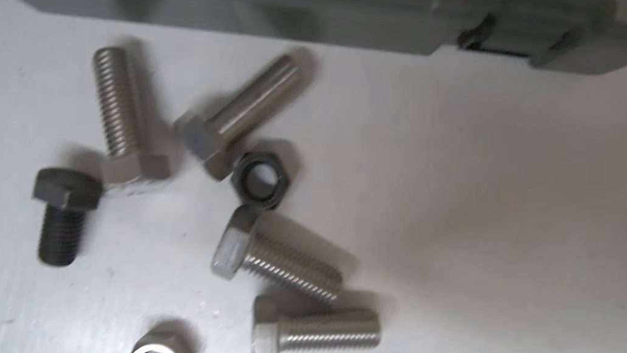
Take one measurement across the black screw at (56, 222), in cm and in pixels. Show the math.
Physical size ≈ 3.5 cm
Edges: (43, 262), (74, 170)
Size in pixels = √((74 − 43)² + (262 − 170)²) = 97 px
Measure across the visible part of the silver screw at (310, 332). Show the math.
Physical size ≈ 4.9 cm
Edges: (253, 331), (381, 334)
Size in pixels = √((381 − 253)² + (334 − 331)²) = 128 px
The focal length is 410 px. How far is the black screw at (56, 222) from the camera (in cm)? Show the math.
Distance = focal length × physical size ÷ size in pixels = 410 × 3.5 ÷ 97 = 14.8 cm
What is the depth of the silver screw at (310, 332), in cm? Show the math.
Distance = focal length × physical size ÷ size in pixels = 410 × 4.9 ÷ 128 = 15.7 cm
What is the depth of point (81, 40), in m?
0.164
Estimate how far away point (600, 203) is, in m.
0.169
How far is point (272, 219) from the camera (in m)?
0.170
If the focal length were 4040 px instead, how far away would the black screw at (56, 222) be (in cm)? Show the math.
Distance = focal length × physical size ÷ size in pixels = 4040 × 3.5 ÷ 97 = 145.8 cm
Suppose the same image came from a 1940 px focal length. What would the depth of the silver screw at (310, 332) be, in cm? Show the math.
Distance = focal length × physical size ÷ size in pixels = 1940 × 4.9 ÷ 128 = 74.3 cm
